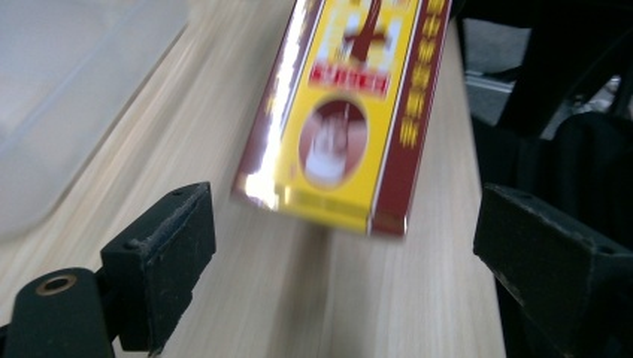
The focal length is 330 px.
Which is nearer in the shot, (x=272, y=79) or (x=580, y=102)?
(x=272, y=79)

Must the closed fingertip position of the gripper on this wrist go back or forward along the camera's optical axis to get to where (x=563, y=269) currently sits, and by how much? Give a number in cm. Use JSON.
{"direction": "back", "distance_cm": 4.7}

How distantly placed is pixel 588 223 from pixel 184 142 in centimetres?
29.5

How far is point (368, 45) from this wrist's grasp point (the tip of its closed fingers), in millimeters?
57

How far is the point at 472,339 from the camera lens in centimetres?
15.0

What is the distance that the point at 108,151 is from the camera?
0.618ft

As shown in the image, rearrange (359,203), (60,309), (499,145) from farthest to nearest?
(499,145), (359,203), (60,309)

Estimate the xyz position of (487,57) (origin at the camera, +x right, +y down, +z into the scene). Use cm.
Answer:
(70.7, -50.6, 133.4)

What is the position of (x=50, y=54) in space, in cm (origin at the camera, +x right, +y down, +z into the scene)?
(-19.2, -9.0, 23.2)

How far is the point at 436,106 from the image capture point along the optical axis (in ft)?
0.79

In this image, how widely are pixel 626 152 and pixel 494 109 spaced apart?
1005 millimetres

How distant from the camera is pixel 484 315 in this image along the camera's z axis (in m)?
0.16

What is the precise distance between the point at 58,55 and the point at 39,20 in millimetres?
54

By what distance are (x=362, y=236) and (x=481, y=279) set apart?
0.214 feet

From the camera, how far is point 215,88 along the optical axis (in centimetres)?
22.8

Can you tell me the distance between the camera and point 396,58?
0.12 m

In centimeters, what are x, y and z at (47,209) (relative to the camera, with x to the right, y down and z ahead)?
(-13.3, 1.5, 15.8)

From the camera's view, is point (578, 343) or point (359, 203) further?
point (359, 203)

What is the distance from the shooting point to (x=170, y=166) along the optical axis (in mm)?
187

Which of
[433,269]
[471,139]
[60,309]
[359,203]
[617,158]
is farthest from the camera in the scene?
[617,158]

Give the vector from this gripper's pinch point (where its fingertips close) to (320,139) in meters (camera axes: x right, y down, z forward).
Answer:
(-0.008, -0.021, 0.000)

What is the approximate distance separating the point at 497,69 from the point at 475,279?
139.0cm

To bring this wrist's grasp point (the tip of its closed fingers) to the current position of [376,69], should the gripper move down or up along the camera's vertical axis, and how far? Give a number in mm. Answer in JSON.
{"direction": "up", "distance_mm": 47}

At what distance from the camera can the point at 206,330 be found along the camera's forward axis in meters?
0.14

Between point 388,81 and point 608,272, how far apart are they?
0.08 m

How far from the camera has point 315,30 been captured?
12.1 centimetres
